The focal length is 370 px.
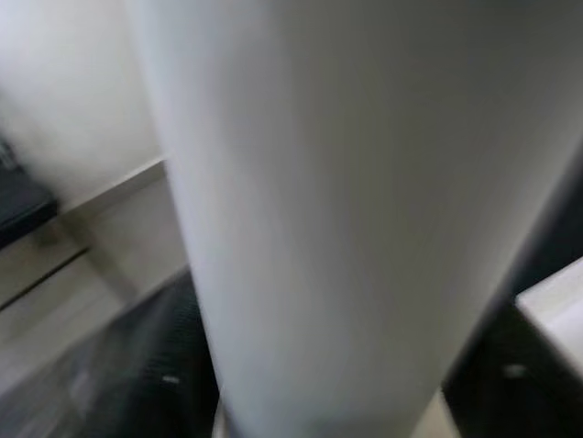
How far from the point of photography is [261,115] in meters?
0.045

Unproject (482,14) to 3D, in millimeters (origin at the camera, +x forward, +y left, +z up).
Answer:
(39, -21, 22)

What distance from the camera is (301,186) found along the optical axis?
49 mm

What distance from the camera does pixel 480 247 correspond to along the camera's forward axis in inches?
2.12

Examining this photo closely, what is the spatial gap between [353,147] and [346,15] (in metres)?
0.015

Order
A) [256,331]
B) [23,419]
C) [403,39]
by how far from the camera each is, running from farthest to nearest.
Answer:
1. [23,419]
2. [256,331]
3. [403,39]

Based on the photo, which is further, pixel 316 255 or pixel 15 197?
pixel 15 197

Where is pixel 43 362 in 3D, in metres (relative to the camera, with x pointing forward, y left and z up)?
(0.846, 0.566, -0.327)

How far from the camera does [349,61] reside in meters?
0.042

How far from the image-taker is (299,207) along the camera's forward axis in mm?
50

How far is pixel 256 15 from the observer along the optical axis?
40 millimetres

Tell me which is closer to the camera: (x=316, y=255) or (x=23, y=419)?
(x=316, y=255)

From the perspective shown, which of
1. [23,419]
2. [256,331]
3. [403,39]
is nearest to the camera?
[403,39]

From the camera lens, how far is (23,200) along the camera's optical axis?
804 millimetres

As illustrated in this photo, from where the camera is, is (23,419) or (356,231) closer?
(356,231)

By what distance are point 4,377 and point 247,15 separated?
3.539ft

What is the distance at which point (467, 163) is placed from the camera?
46mm

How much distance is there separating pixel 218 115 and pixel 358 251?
26 mm

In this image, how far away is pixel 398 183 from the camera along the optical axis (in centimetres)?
4.7

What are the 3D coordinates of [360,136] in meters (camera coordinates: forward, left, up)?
(0.045, -0.008, 0.010)

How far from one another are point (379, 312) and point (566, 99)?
0.037 metres
